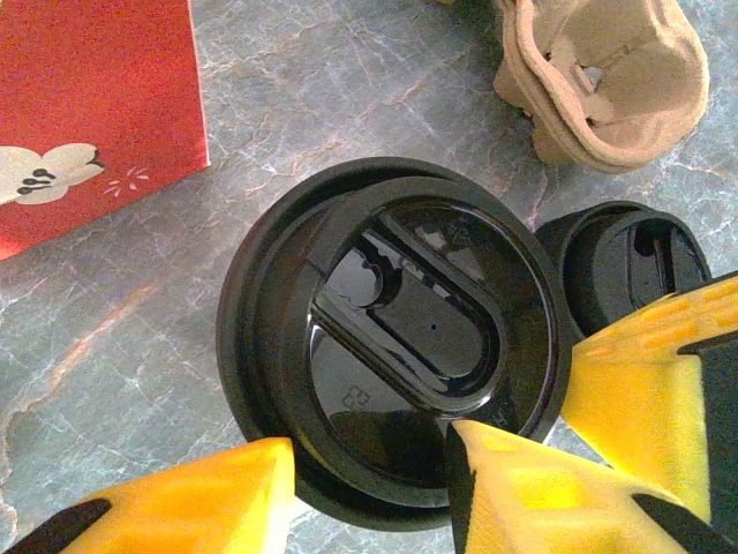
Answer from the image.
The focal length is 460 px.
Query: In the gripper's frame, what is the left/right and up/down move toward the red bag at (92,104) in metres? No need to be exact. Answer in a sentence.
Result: The planar move that aligns the end effector with the red bag at (92,104) is 0.08 meters to the left and 0.06 meters up.
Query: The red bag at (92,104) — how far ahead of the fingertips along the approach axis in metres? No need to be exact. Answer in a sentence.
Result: Depth-wise, along the approach, the red bag at (92,104) lies in front of the fingers by 0.06 meters.
